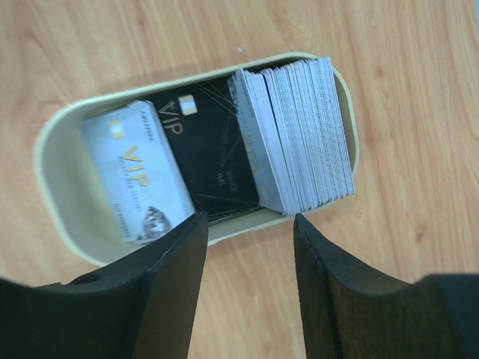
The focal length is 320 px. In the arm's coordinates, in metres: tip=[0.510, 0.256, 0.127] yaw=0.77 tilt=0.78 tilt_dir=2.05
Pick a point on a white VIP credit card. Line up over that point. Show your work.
White VIP credit card: pixel (125, 138)
Going straight down, the gripper lands at: (224, 194)
Gap right in the picture ≈ -0.060 m
Gap up in the picture ≈ 0.037 m
Picture right, in the arm's axes = (cos(yaw), sin(yaw)) = (cos(0.77), sin(0.77)) = (0.718, 0.696)
Picture up, in the arm's axes = (-sin(yaw), cos(yaw)) = (-0.696, 0.718)
Move = gap right × picture right + gap up × picture up = -0.060 × (0.718, 0.696) + 0.037 × (-0.696, 0.718) = (-0.069, -0.015) m
Goal = tip + move = (0.510, 0.256) + (-0.069, -0.015) = (0.441, 0.241) m
Length of the move = √((-0.069)² + (-0.015)²) = 0.071 m
Lined up already (within 0.02 m)? 0.071 ≥ 0.02, so no
